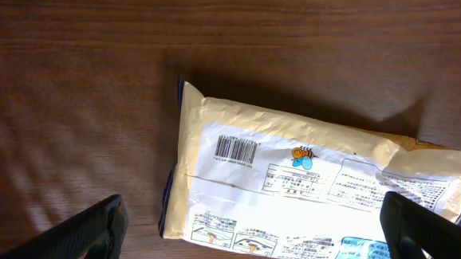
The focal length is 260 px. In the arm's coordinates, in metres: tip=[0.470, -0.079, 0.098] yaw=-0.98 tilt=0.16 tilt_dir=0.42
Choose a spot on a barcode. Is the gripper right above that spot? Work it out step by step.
Barcode: at (236, 148)
Where the gripper would land: (251, 136)
Gap right in the picture ≈ -0.010 m
Gap up in the picture ≈ -0.008 m
Picture right, in the arm's axes = (cos(yaw), sin(yaw)) = (cos(-0.98), sin(-0.98)) = (0.557, -0.830)
Picture up, in the arm's axes = (-sin(yaw), cos(yaw)) = (0.830, 0.557)
Move = gap right × picture right + gap up × picture up = -0.010 × (0.557, -0.830) + (-0.008) × (0.830, 0.557) = (-0.012, 0.004) m
Target = tip + move = (0.470, -0.079) + (-0.012, 0.004) = (0.458, -0.075) m
Distance to move = √((-0.012)² + 0.004²) = 0.013 m
Lined up (within 0.02 m)? 0.013 < 0.02, so yes
